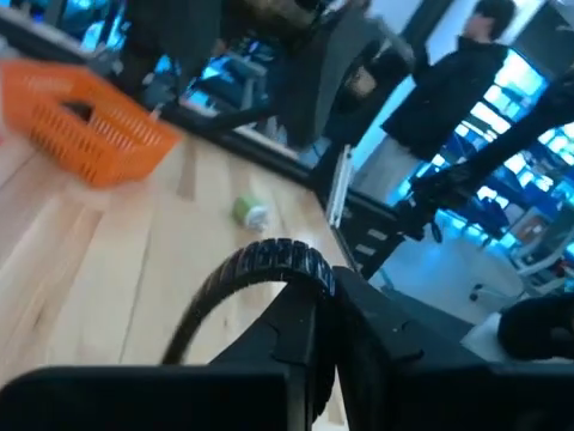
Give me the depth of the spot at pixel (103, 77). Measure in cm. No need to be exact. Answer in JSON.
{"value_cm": 57}

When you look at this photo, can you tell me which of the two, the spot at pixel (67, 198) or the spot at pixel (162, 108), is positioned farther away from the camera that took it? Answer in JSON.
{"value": "spot at pixel (162, 108)"}

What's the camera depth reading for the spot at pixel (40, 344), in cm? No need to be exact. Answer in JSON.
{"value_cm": 23}

